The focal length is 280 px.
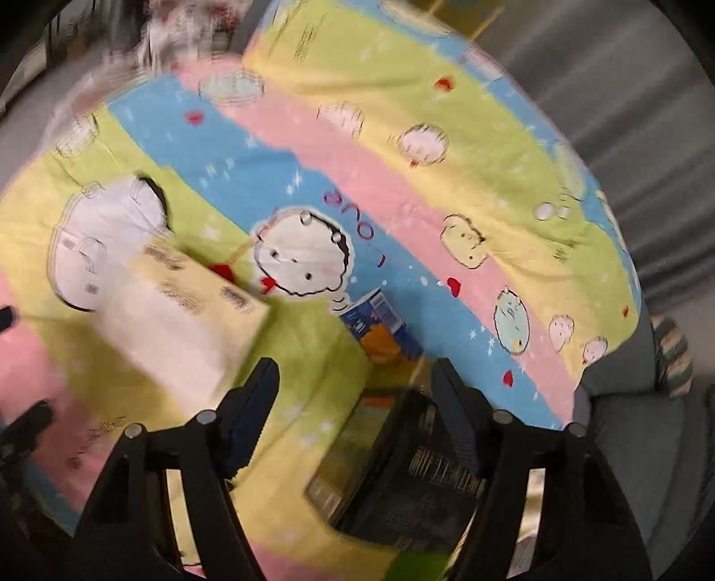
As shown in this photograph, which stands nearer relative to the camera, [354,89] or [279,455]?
[279,455]

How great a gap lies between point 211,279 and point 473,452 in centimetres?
19.8

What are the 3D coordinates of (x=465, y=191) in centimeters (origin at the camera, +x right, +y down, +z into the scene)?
(16.4, -15.5, 37.9)

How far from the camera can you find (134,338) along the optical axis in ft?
0.457

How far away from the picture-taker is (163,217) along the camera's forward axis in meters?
0.219

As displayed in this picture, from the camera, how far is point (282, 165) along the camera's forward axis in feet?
0.951

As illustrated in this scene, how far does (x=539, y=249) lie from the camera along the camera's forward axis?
377 millimetres

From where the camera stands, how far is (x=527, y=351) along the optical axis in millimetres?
381

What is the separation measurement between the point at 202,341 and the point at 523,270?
1.482 feet

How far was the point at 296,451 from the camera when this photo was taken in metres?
0.212

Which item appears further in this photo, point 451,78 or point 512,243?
point 512,243

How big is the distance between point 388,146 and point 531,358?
413mm

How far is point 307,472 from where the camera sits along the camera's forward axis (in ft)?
0.682

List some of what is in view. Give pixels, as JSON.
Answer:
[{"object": "grey sofa", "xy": [626, 402]}]

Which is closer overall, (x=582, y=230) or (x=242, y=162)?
(x=242, y=162)

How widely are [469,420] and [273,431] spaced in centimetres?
19.0

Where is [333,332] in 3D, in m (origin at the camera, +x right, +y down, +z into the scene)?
(-0.025, 0.038, 0.262)

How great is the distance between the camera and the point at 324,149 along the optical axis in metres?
0.328
